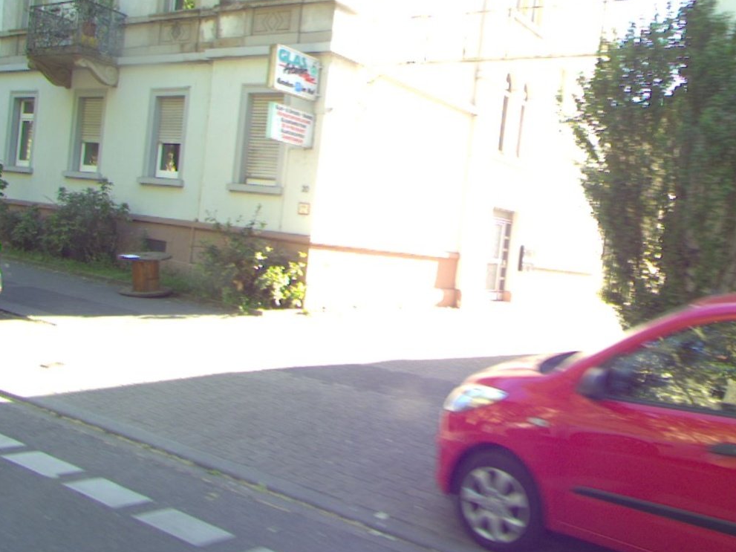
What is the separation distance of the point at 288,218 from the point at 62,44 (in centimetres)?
881

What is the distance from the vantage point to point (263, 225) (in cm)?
1287

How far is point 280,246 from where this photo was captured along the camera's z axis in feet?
45.3

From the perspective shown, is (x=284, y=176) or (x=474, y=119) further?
(x=474, y=119)

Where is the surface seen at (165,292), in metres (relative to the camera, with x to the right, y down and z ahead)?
(-3.62, 0.28, 13.91)

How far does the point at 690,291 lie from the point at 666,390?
622cm

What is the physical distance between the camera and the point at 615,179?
803cm

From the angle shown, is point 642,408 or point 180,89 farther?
point 180,89

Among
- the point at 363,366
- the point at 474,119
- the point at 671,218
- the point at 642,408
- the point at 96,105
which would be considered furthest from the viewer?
the point at 96,105

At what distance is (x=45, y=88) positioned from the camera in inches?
758

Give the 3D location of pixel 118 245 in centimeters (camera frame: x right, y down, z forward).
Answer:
(-547, -65, 1718)

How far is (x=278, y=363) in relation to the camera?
8696 millimetres

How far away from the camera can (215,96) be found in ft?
49.6

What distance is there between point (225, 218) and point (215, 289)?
6.66 ft

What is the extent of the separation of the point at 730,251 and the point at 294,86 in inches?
305

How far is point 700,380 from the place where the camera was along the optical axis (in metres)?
4.47

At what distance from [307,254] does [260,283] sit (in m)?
1.23

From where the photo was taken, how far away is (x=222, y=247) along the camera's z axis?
14.8 meters

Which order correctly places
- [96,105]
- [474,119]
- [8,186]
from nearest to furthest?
[474,119] < [96,105] < [8,186]

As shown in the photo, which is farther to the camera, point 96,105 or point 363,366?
point 96,105

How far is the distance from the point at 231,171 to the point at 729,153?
389 inches

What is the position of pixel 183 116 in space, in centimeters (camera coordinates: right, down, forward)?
(-387, -327, 1626)

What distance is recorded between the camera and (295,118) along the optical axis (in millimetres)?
13033
